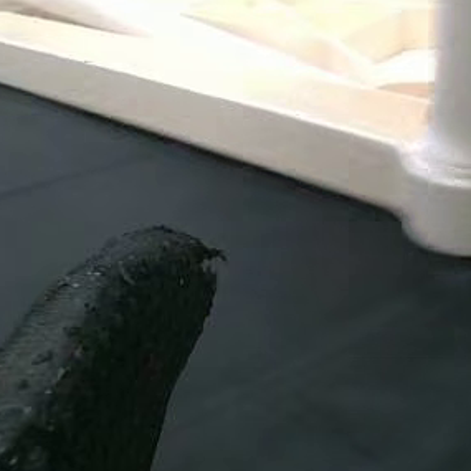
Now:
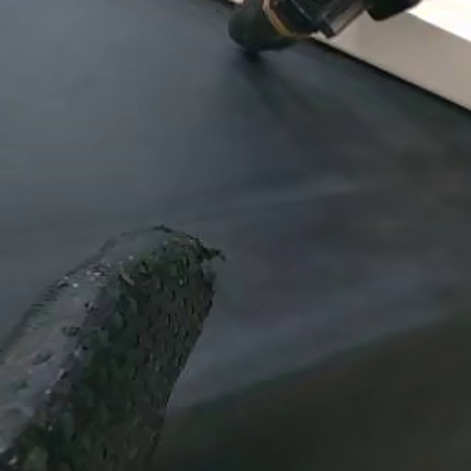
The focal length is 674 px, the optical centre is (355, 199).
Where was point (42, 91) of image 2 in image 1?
hidden
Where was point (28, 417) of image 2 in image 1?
on the gripper
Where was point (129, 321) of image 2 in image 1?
on the gripper
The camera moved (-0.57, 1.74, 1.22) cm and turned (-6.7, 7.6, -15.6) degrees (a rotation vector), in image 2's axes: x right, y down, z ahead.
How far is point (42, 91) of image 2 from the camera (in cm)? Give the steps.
In image 1: hidden, so can't triangulate
Depth by eye: about 27.8 cm
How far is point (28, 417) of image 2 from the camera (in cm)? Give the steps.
In image 1: it moves with the camera, so can't triangulate
Depth by eye: about 5.8 cm
